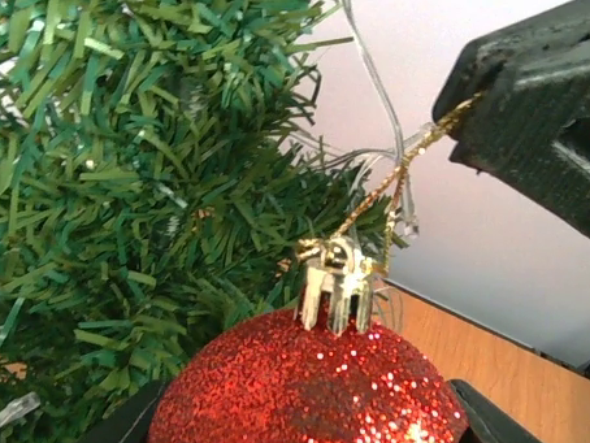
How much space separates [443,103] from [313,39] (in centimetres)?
59.7

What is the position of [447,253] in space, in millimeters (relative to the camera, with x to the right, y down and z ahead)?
(211, 45, 700)

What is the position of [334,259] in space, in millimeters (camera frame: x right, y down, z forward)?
(5, 5, 70)

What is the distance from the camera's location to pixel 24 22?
10.9 cm

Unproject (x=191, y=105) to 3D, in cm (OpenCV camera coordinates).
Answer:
(-3.0, -3.3, 14.7)

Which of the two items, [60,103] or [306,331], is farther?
[60,103]

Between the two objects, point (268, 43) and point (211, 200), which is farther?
point (211, 200)

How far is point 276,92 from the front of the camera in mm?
163

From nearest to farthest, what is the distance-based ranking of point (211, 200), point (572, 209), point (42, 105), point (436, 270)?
point (572, 209) → point (42, 105) → point (211, 200) → point (436, 270)

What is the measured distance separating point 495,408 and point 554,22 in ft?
0.205

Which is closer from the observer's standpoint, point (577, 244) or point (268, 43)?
point (268, 43)

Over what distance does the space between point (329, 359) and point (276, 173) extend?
12.5cm

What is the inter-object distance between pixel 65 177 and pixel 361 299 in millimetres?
104

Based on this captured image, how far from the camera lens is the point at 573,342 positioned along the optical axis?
0.680 meters

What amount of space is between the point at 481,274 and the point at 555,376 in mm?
155

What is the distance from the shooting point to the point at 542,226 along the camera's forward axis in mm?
628

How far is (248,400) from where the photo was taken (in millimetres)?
62

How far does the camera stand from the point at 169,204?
0.523 feet

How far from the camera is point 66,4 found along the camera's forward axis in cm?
11.4

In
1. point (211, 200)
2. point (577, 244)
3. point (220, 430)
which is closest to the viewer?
point (220, 430)

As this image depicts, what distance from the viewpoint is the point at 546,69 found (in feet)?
0.241

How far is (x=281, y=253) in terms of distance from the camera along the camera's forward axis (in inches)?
7.24

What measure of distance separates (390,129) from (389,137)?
0.034 ft
